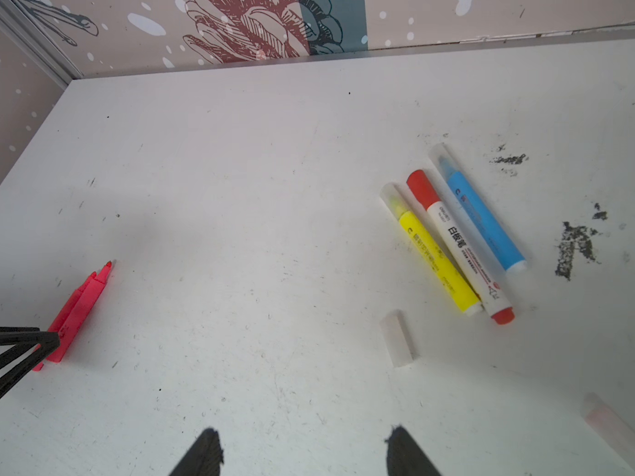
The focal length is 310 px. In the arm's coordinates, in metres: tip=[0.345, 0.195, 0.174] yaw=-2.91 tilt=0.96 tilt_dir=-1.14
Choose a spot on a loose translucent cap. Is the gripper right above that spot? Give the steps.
Loose translucent cap: pixel (397, 337)
Spot straight below the gripper: (360, 435)
Error right in the image ≈ 0.036 m
Error up in the image ≈ 0.065 m
Image right, in the arm's axes = (cos(yaw), sin(yaw)) = (cos(-2.91), sin(-2.91)) = (-0.973, -0.230)
Image up, in the arm's axes = (-sin(yaw), cos(yaw)) = (0.230, -0.973)
Move = error right * image right + error up * image up = 0.036 * (-0.973, -0.230) + 0.065 * (0.230, -0.973) = (-0.020, -0.072) m
Goal = tip + move = (0.345, 0.195) + (-0.020, -0.072) = (0.325, 0.123) m
Length of the move = sqrt((-0.020)^2 + (-0.072)^2) = 0.075 m
Lined up (within 0.02 m)? 0.075 >= 0.02, so no
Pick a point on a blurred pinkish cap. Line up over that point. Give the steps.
Blurred pinkish cap: pixel (622, 434)
Spot straight below the gripper: (360, 435)
Error right in the image ≈ 0.163 m
Error up in the image ≈ 0.000 m
Image right, in the arm's axes = (cos(yaw), sin(yaw)) = (cos(-2.91), sin(-2.91)) = (-0.973, -0.230)
Image up, in the arm's axes = (-sin(yaw), cos(yaw)) = (0.230, -0.973)
Move = error right * image right + error up * image up = 0.163 * (-0.973, -0.230) + 0.000 * (0.230, -0.973) = (-0.159, -0.037) m
Goal = tip + move = (0.345, 0.195) + (-0.159, -0.037) = (0.186, 0.158) m
Length of the move = sqrt((-0.159)^2 + (-0.037)^2) = 0.163 m
Lined up already (within 0.02 m)? 0.163 >= 0.02, so no
